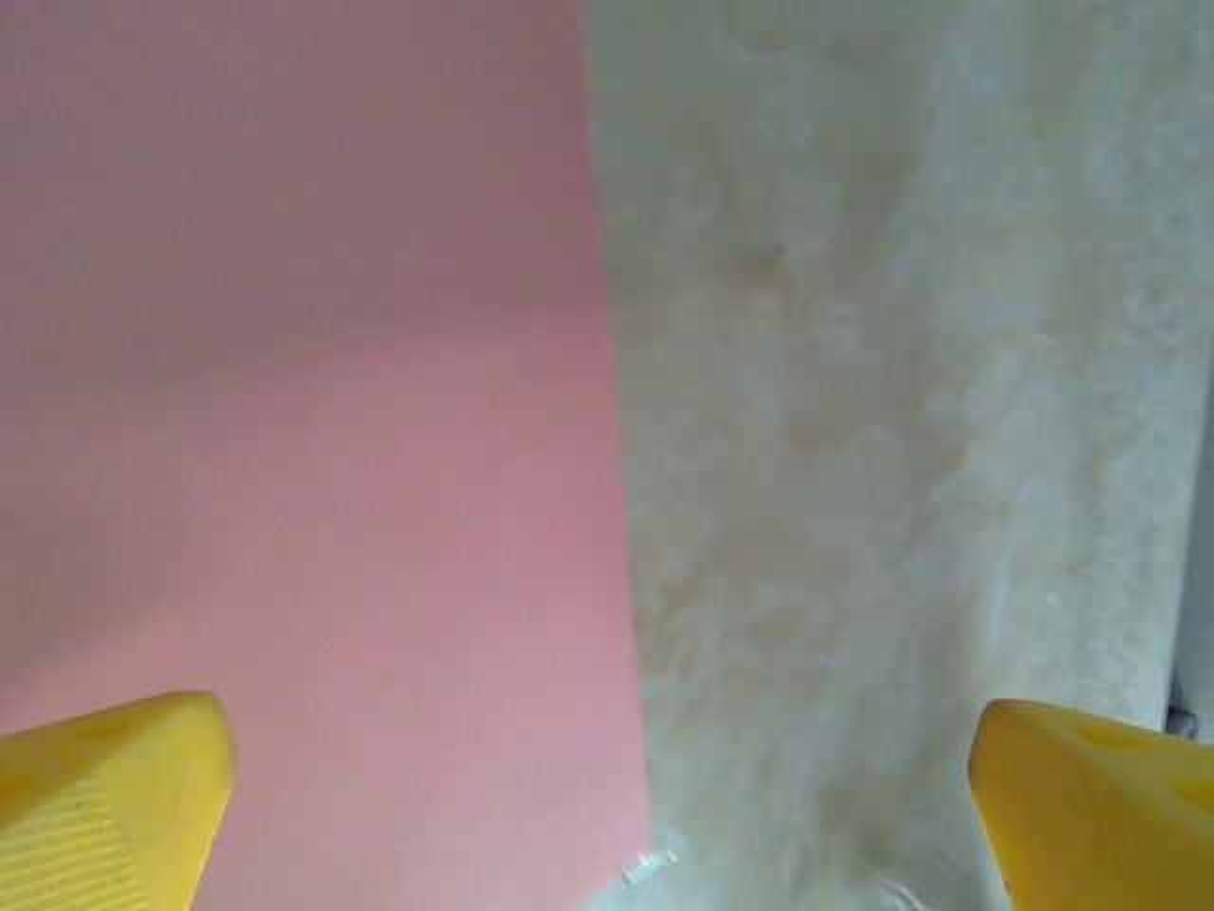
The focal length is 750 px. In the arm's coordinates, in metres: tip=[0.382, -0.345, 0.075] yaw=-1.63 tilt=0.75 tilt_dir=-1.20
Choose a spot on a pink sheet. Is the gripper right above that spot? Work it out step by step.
Pink sheet: pixel (310, 484)
Going straight down, the gripper lands at: (406, 613)
Error right in the image ~ -0.016 m
Error up in the image ~ 0.025 m
Image right, in the arm's axes = (cos(yaw), sin(yaw)) = (cos(-1.63), sin(-1.63)) = (-0.059, -0.998)
Image up, in the arm's axes = (-sin(yaw), cos(yaw)) = (0.998, -0.059)
Move = error right * image right + error up * image up = -0.016 * (-0.059, -0.998) + 0.025 * (0.998, -0.059) = (0.026, 0.014) m
New position = tip + move = (0.382, -0.345) + (0.026, 0.014) = (0.408, -0.331) m
Length of the move = sqrt(0.026**2 + 0.014**2) = 0.030 m
Lined up (within 0.02 m)? 0.030 >= 0.02, so no
